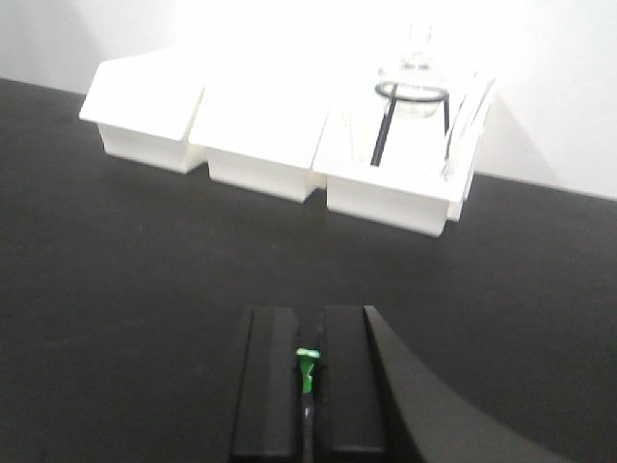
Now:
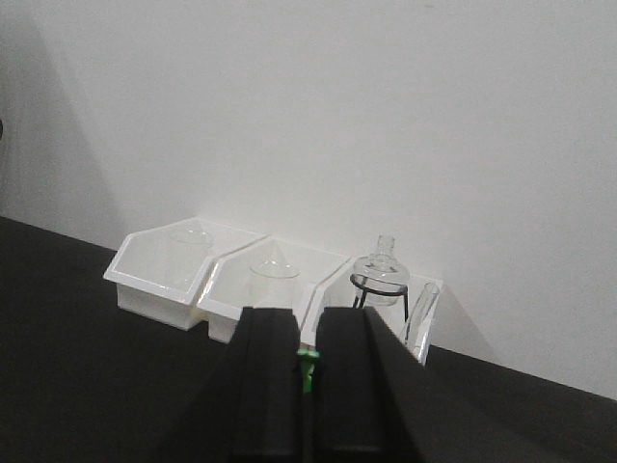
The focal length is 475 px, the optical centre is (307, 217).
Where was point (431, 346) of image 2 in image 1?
[476, 175]
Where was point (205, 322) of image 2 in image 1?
[205, 162]
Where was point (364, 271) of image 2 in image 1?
[394, 75]
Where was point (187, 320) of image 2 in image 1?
[184, 161]
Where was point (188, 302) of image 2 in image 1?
[180, 137]
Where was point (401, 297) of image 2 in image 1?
[441, 104]
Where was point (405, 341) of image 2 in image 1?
[446, 163]
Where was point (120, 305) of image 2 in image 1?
[108, 151]
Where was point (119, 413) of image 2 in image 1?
[101, 259]
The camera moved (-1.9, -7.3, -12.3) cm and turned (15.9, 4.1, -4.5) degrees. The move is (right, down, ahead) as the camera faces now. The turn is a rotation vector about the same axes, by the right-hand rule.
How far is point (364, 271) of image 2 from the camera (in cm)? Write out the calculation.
Match in image 1: (394, 75)
Lens distortion: small
Corrected for the turn = (394, 75) rotated by (-15.9, -4.1, 4.5) degrees = (362, 217)
Parallax in y = 217 - 271 = -54 px
Pixels from centre = 217 - 217 = 0 px
Depth = (focal length × move down - pixels from centre × move ahead) / parallax = (475 × (-7.3) - 0 × (-12.3)) / (-54) = (-3467.5 - 0) / (-54) = -3467.5 / (-54) = 64.2 cm
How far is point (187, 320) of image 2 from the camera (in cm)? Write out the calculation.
Match in image 1: (184, 161)
Lens distortion: small
Corrected for the turn = (184, 161) rotated by (-15.9, -4.1, 4.5) degrees = (146, 283)
Parallax in x = 146 - 187 = -41 px
Pixels from centre = 146 - 307 = -161 px
Depth = (focal length × move right - pixels from centre × move ahead) / parallax = (475 × (-1.9) - (-161) × (-12.3)) / (-41) = (-902.5 - 1980.3) / (-41) = -2882.8 / (-41) = 70.3 cm
